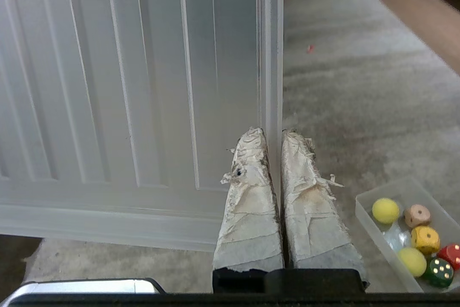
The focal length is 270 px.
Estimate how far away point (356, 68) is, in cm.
119.2
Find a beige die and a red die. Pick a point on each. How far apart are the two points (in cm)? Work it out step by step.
Beige die: at (416, 215), depth ≈ 68.3 cm
Red die: at (454, 256), depth ≈ 61.5 cm
Difference across the image ≈ 8.8 cm
Depth difference = 68.3 - 61.5 = 6.8 cm
Distance = sqrt(difference across the image^2 + depth difference^2) = sqrt(8.8^2 + 6.8^2) = 11.1 cm
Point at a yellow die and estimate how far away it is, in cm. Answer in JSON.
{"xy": [425, 240], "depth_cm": 64.6}
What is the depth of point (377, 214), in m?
0.711
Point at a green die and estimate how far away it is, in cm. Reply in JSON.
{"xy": [439, 271], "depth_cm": 59.9}
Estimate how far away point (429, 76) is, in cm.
110.6
